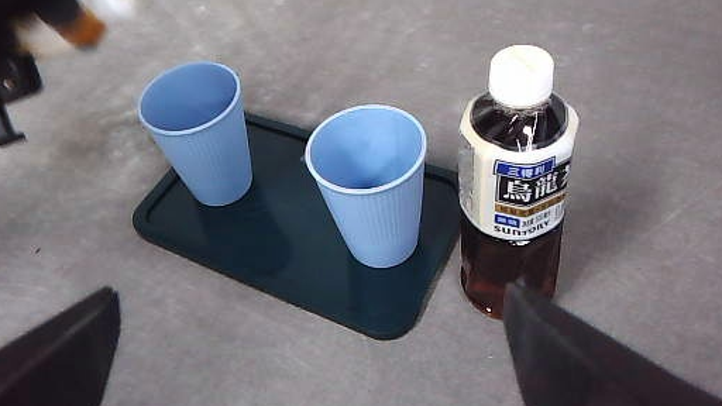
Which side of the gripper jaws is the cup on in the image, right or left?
right
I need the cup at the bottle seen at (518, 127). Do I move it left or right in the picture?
right
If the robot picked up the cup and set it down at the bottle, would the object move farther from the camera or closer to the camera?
closer
